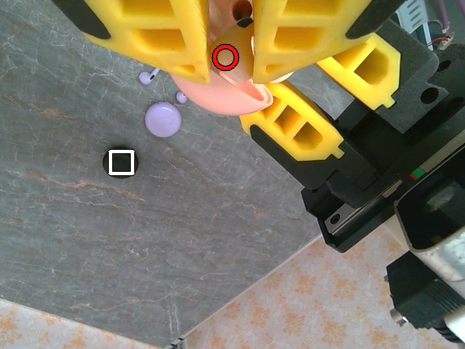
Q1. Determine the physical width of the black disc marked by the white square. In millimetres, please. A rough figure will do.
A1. 48

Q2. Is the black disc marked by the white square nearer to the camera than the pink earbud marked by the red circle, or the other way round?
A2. pink earbud

